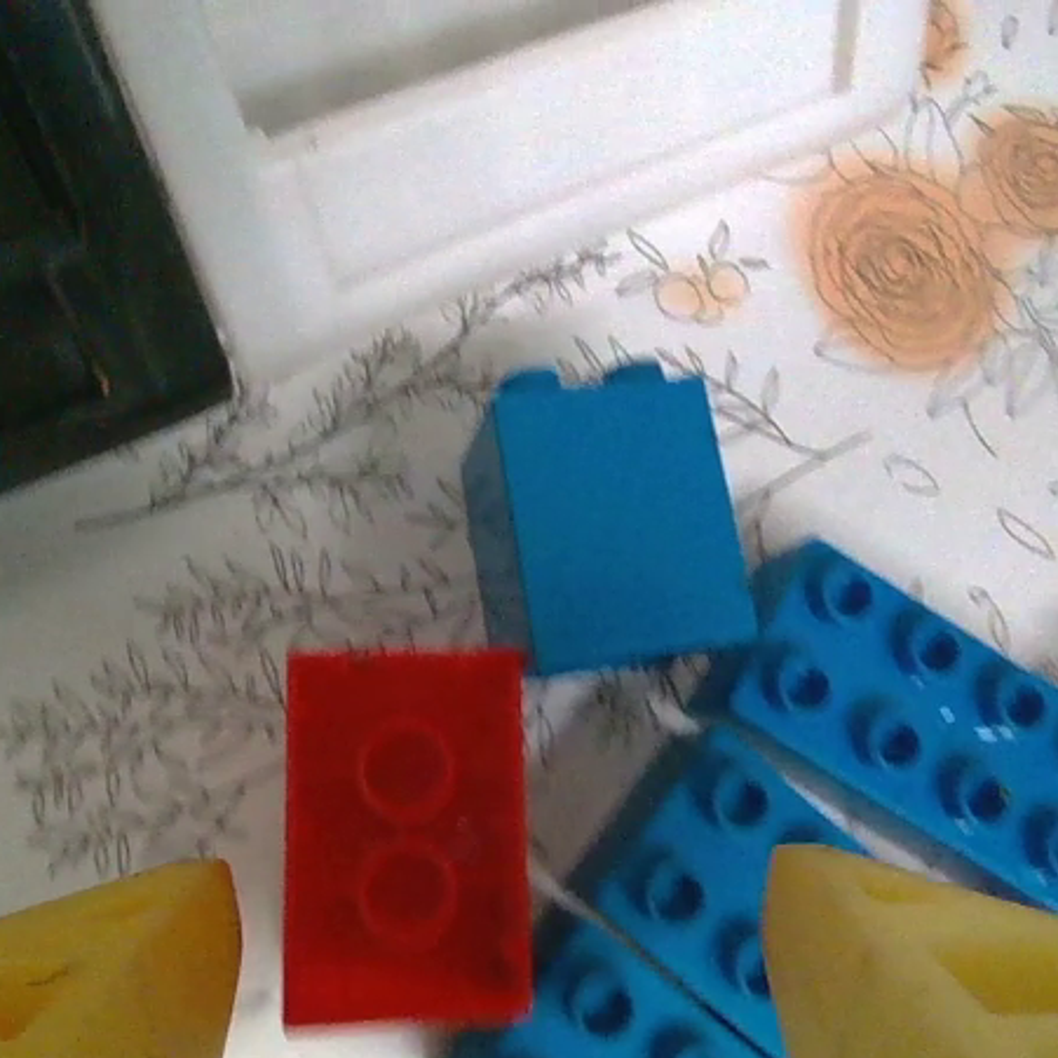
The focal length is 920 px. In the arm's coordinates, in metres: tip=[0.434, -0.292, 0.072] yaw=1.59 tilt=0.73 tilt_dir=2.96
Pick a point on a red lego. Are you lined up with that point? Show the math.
Red lego: pixel (407, 833)
Where the gripper would land, going straight down: (463, 879)
Offset right in the image ≈ -0.007 m
Offset up in the image ≈ 0.006 m
Image right, in the arm's axes = (cos(yaw), sin(yaw)) = (cos(1.59), sin(1.59)) = (-0.019, 1.000)
Image up, in the arm's axes = (-sin(yaw), cos(yaw)) = (-1.000, -0.019)
Move = offset right × image right + offset up × image up = -0.007 × (-0.019, 1.000) + 0.006 × (-1.000, -0.019) = (-0.006, -0.007) m
New position = tip + move = (0.434, -0.292) + (-0.006, -0.007) = (0.428, -0.299) m
Length of the move = √((-0.006)² + (-0.007)²) = 0.009 m
Lined up (within 0.02 m)? 0.009 < 0.02, so yes
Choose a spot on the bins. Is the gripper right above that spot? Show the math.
Bins: pixel (500, 188)
Where the gripper would land, going straight down: (463, 879)
Offset right in the image ≈ 0.004 m
Offset up in the image ≈ 0.091 m
Image right, in the arm's axes = (cos(yaw), sin(yaw)) = (cos(1.59), sin(1.59)) = (-0.019, 1.000)
Image up, in the arm's axes = (-sin(yaw), cos(yaw)) = (-1.000, -0.019)
Move = offset right × image right + offset up × image up = 0.004 × (-0.019, 1.000) + 0.091 × (-1.000, -0.019) = (-0.091, 0.002) m
New position = tip + move = (0.434, -0.292) + (-0.091, 0.002) = (0.343, -0.290) m
Length of the move = √((-0.091)² + 0.002²) = 0.091 m
Lined up (within 0.02 m)? 0.091 ≥ 0.02, so no
